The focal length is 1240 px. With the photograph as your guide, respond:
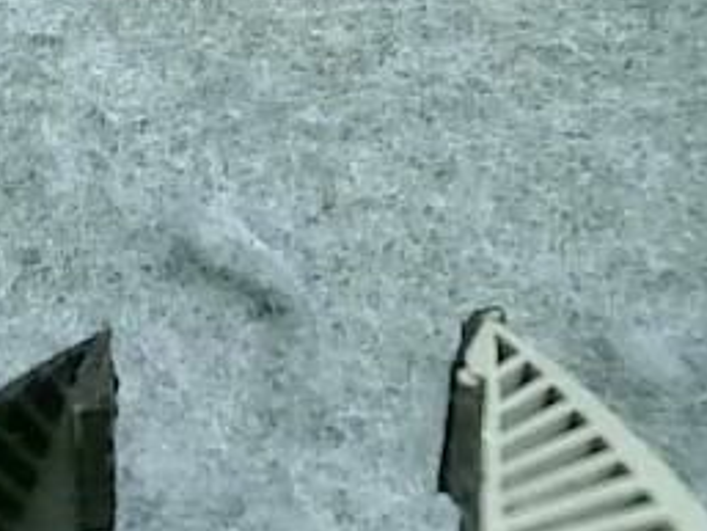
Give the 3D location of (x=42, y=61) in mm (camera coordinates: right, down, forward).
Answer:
(-44, -29, 172)

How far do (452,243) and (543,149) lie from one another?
0.02 meters

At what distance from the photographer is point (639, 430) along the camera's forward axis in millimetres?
158

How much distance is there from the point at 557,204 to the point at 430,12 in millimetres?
32

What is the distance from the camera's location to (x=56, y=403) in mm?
116

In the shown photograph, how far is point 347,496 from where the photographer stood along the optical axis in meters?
0.16

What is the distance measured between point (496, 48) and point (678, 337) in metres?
0.04

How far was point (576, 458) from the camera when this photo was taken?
10.9 centimetres

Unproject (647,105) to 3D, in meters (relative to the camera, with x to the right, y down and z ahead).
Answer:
(0.039, -0.021, 0.170)

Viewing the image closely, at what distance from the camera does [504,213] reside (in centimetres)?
16.6

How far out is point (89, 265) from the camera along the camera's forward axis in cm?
16.3

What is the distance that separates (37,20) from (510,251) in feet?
0.24

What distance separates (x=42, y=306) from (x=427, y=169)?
5.4 cm

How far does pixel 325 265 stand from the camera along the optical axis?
16.4 cm

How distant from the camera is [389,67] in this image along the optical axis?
17.2 cm

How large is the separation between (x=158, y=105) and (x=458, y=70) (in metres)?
0.04

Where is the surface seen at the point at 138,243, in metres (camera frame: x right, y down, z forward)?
(-0.028, -0.003, 0.164)

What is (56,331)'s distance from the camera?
16.0cm
